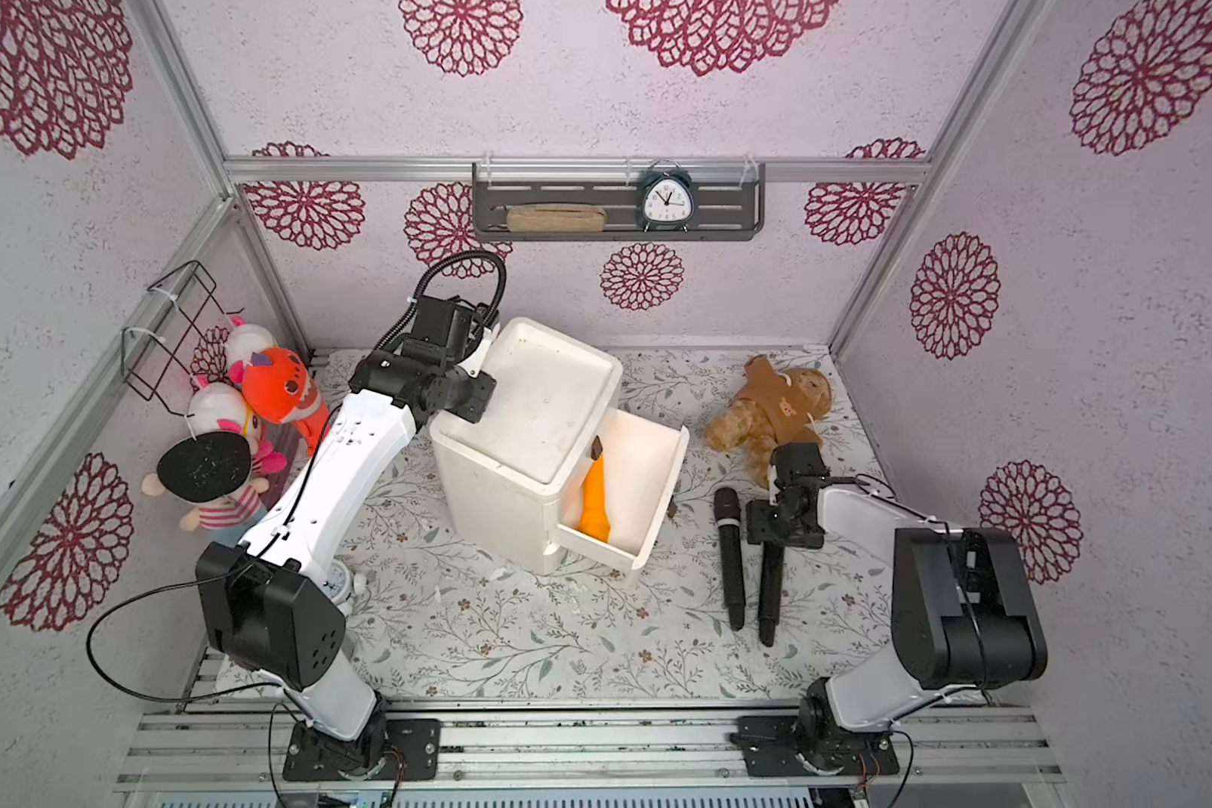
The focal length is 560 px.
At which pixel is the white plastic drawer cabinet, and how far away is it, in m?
(504, 479), 0.737 m
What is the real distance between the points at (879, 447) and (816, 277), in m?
0.368
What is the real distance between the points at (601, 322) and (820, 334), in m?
0.493
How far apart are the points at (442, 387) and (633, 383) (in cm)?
66.3
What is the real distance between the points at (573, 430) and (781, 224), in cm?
60.7
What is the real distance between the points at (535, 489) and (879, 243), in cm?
84.9
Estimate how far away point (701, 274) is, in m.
1.148
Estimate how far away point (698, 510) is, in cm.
99.4
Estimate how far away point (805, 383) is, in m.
1.052
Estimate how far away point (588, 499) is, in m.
0.878
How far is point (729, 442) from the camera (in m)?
0.968
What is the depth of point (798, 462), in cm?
78.2
